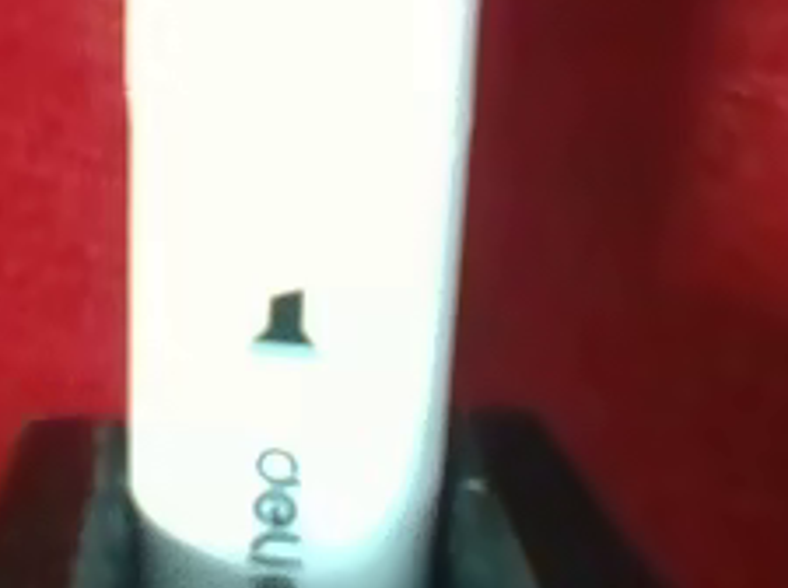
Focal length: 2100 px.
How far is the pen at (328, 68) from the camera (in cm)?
9.7
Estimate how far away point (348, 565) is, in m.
0.103
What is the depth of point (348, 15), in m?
0.094
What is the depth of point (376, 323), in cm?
9.9
